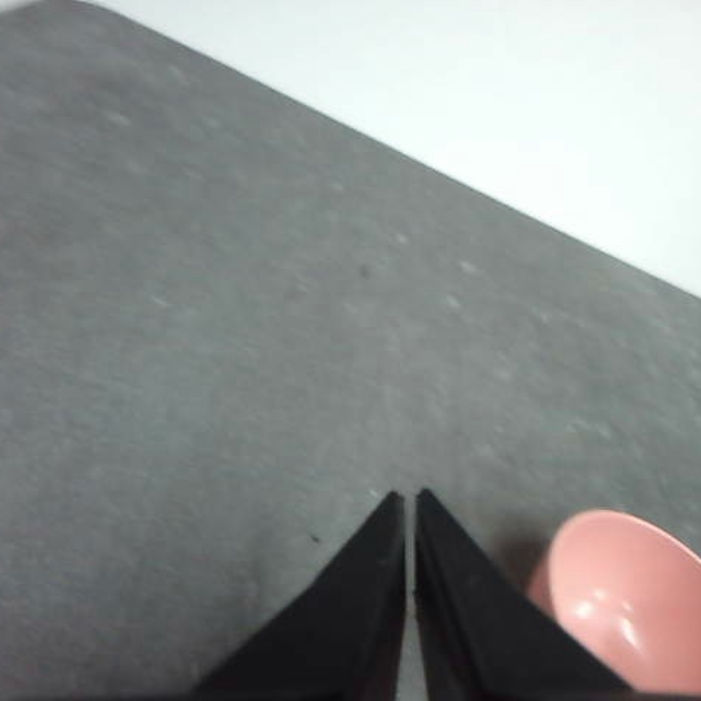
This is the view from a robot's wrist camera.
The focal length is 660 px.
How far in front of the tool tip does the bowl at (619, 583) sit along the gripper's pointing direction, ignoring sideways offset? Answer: 6.4 in.
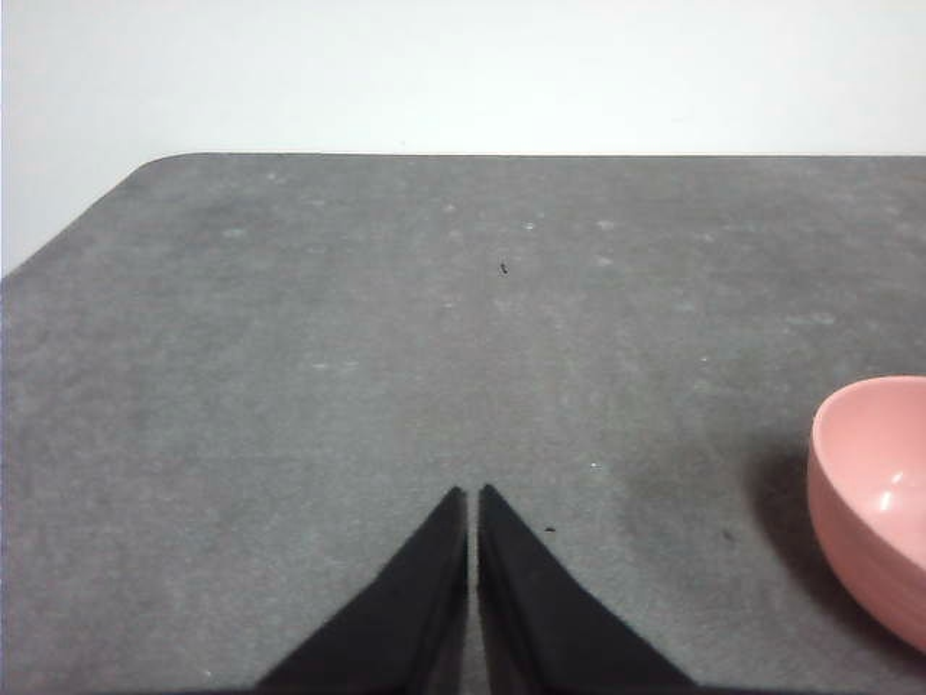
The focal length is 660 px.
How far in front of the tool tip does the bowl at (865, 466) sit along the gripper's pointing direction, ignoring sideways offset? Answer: 5.0 in.
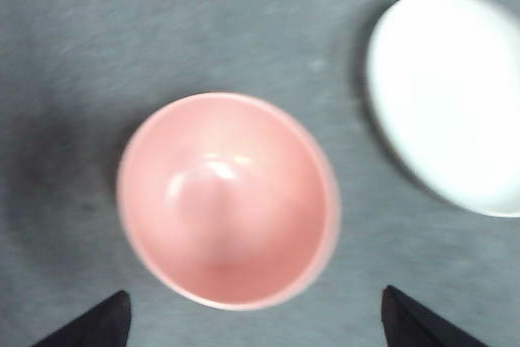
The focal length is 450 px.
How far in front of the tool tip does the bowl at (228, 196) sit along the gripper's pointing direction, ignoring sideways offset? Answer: 6.9 in.
